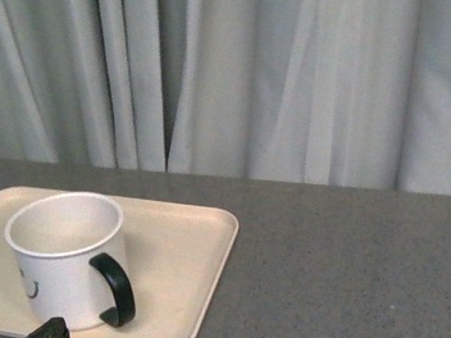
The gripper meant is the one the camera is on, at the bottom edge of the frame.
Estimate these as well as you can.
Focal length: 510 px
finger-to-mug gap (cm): 39.6
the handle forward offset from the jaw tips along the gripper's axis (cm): 23.2
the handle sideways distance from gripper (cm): left 10.2
